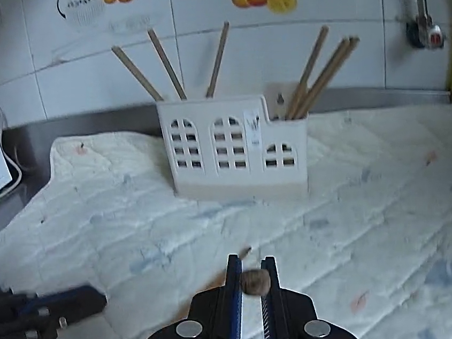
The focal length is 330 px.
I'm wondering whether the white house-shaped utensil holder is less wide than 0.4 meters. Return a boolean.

True

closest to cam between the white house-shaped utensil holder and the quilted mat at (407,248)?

The quilted mat.

